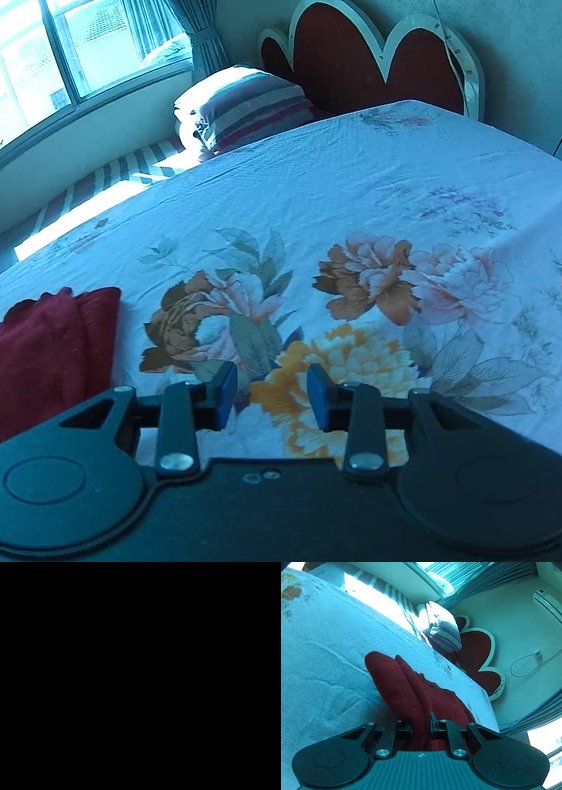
how much behind the pale bedspread at pixel (325, 649) is the spot at pixel (330, 594)
I need it in centimetres. Answer in a sentence. The depth of the spot at pixel (330, 594) exceeds that of the pale bedspread at pixel (325, 649) by 4 cm.
how much behind the spot at pixel (503, 685) is the spot at pixel (445, 654)
I need it in centimetres. Answer in a sentence. The depth of the spot at pixel (445, 654) exceeds that of the spot at pixel (503, 685) by 28 cm.
how much behind the spot at pixel (373, 623) is the spot at pixel (524, 640)
I need it in centimetres. Answer in a sentence. The depth of the spot at pixel (524, 640) exceeds that of the spot at pixel (373, 623) by 92 cm.
Tell me the distance between the pale bedspread at pixel (325, 649) and the spot at pixel (503, 685). I need it in centimetres. Answer in a sentence. The pale bedspread at pixel (325, 649) and the spot at pixel (503, 685) are 151 cm apart.
What's the range from the camera to the spot at pixel (522, 642), in centimetres? Answer in a sentence. The distance between the camera and the spot at pixel (522, 642) comes out to 121 cm.
Give the depth of the spot at pixel (514, 610) relative to the camera. I need it in centimetres. Answer in a sentence. In this image, the depth of the spot at pixel (514, 610) is roughly 131 cm.
Calculate the distance from the spot at pixel (524, 640) to the spot at pixel (330, 594). I need it in centimetres. Answer in a sentence. The direct distance between the spot at pixel (524, 640) and the spot at pixel (330, 594) works out to 182 cm.
